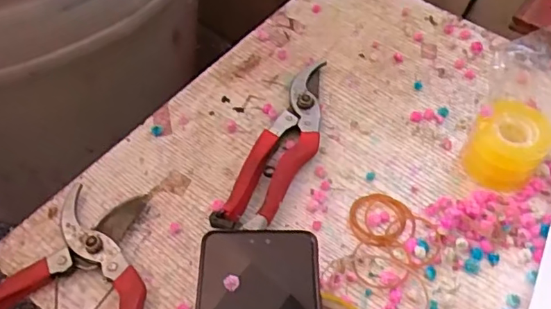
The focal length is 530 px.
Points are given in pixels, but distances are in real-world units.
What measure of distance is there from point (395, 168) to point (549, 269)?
0.139 m

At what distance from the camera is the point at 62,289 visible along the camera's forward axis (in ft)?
1.255

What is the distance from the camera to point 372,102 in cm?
50.1

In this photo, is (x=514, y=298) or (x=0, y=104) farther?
(x=0, y=104)

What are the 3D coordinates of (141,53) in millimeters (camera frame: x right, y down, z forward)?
(-191, -143, 753)

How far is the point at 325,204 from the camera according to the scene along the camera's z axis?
0.430 m

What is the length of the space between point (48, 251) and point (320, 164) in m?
0.228

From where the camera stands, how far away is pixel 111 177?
44.7 centimetres

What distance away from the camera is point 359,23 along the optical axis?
567 millimetres

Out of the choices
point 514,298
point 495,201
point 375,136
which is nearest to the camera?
point 514,298

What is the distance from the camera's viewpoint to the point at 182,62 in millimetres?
904

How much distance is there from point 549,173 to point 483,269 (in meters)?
0.114

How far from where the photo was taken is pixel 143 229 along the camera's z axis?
416 mm

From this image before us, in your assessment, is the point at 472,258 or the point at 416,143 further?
the point at 416,143

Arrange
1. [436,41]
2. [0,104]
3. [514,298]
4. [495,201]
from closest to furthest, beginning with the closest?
[514,298]
[495,201]
[436,41]
[0,104]

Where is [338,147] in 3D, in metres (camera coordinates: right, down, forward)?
(0.056, -0.006, 0.467)

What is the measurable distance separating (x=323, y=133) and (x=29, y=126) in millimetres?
477

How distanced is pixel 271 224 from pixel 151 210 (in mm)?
97

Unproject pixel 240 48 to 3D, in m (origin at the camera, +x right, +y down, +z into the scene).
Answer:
(-0.036, -0.109, 0.542)

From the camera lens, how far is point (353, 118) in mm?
488

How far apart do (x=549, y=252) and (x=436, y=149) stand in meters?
0.124

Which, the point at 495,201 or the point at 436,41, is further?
the point at 436,41

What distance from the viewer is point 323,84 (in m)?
0.511
